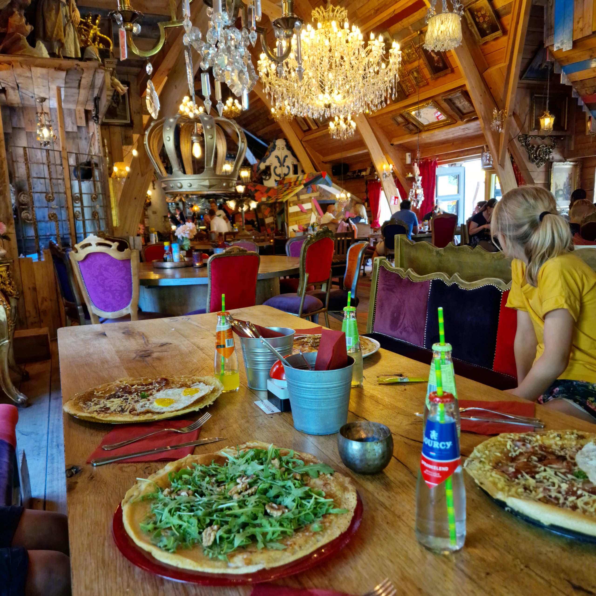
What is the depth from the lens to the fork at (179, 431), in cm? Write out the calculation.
Opposite edges: (103, 449), (211, 415)
Physical size across the line of sight ≈ 24.8 cm
Size in pixels = √((211 − 103)² + (449 − 415)²) = 113 px
Focal length ≈ 460 px
Distance = focal length × physical size ÷ size in pixels = 460 × 24.8 ÷ 113 = 101.0 cm
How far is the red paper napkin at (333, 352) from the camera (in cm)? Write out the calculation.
Opposite edges: (330, 329), (330, 369)
Physical size across the line of sight ≈ 8.4 cm
Size in pixels = 369 − 329 = 40 px
Distance = focal length × physical size ÷ size in pixels = 460 × 8.4 ÷ 40 = 96.6 cm
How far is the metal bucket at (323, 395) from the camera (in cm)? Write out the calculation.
Opposite edges: (352, 357), (296, 429)
Physical size across the line of sight ≈ 18.6 cm
Size in pixels = √((352 − 296)² + (429 − 357)²) = 91 px
Distance = focal length × physical size ÷ size in pixels = 460 × 18.6 ÷ 91 = 94.0 cm
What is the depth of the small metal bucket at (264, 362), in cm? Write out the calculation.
Opposite edges: (292, 329), (249, 387)
Physical size across the line of sight ≈ 19.1 cm
Size in pixels = √((292 − 249)² + (387 − 329)²) = 72 px
Distance = focal length × physical size ÷ size in pixels = 460 × 19.1 ÷ 72 = 122.0 cm
